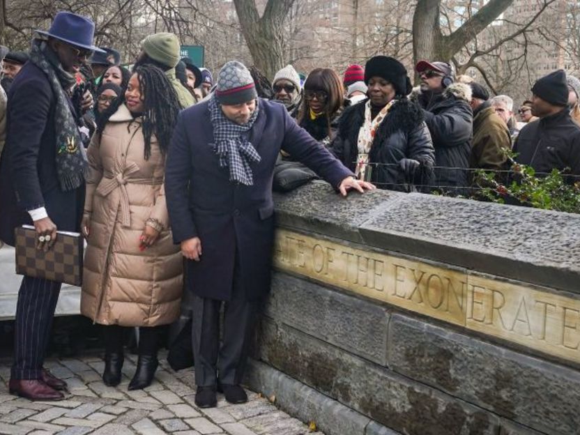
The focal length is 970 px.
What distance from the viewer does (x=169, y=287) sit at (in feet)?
17.6

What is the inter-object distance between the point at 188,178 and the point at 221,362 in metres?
1.01

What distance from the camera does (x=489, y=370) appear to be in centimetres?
358

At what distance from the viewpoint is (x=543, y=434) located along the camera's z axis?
133 inches

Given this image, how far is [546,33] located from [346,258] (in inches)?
939

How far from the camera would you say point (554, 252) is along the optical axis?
131 inches

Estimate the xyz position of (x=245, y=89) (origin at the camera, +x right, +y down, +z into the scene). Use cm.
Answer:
(-23, -64, 487)

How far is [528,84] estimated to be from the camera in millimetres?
33408

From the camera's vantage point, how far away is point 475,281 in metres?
3.65

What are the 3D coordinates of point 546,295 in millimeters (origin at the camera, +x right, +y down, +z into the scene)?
(876, 268, 3329)

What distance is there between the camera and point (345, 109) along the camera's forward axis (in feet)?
18.9

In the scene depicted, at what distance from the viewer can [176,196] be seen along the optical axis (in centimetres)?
493

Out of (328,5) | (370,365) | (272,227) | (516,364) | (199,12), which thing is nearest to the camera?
(516,364)

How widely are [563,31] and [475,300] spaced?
31.2 metres

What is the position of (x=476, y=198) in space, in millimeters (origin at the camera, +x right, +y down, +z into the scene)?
(922, -95, 4818)

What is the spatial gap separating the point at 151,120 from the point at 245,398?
1.59m

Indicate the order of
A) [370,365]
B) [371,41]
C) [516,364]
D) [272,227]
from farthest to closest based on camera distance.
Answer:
1. [371,41]
2. [272,227]
3. [370,365]
4. [516,364]

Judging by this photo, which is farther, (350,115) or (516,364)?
(350,115)

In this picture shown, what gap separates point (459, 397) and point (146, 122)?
2.42 meters

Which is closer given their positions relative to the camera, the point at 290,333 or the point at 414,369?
the point at 414,369

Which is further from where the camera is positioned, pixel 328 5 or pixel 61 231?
pixel 328 5

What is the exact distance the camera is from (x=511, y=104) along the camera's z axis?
8.79m

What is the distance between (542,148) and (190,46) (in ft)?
31.2
